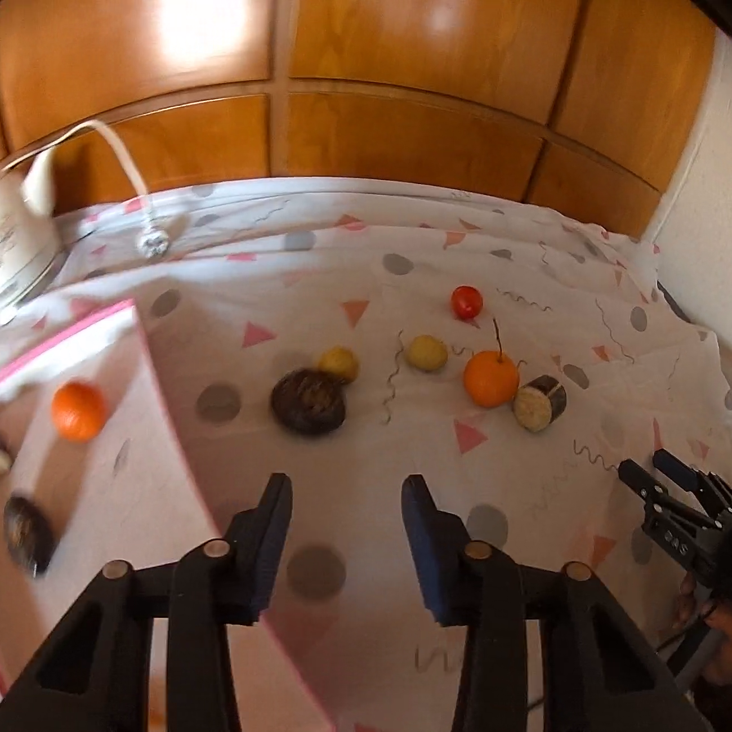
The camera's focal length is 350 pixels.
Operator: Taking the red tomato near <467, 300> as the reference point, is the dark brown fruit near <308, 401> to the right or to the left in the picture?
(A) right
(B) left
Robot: B
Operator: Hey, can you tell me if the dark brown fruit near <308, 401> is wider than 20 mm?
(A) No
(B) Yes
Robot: B
